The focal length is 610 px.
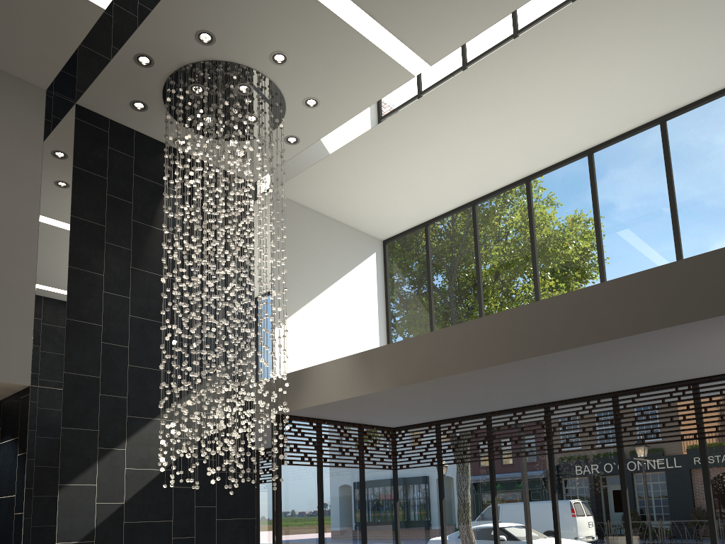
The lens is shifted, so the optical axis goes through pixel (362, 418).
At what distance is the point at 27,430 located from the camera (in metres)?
5.79

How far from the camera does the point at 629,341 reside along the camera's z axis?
16.4 feet

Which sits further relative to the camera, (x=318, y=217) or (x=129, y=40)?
(x=318, y=217)

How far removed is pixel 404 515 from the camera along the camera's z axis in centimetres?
927

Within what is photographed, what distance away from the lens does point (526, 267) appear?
820 cm

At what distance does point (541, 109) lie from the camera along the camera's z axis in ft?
22.7

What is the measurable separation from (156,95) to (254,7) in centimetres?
164

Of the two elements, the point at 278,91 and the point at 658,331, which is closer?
the point at 658,331

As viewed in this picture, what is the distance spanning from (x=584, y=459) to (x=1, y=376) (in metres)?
6.35

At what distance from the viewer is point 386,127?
715cm

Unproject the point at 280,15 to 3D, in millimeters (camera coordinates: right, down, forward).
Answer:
(-743, -3633, 5499)

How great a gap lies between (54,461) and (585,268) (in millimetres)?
6430

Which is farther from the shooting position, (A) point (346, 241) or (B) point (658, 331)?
(A) point (346, 241)

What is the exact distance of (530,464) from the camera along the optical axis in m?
7.90

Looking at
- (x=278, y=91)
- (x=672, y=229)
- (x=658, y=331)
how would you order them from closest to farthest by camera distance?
(x=658, y=331) → (x=278, y=91) → (x=672, y=229)

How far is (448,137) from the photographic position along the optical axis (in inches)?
290

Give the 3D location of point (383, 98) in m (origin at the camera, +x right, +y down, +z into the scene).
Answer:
(0.23, -3.48, 6.64)

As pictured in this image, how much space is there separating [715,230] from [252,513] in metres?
6.16

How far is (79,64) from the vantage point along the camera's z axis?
19.7 ft

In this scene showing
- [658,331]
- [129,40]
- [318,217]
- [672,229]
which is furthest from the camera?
[318,217]

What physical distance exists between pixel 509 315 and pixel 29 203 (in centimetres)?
483

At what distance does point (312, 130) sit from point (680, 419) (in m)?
5.30

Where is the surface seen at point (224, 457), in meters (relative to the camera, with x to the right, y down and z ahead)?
(-1.65, 0.47, 7.31)
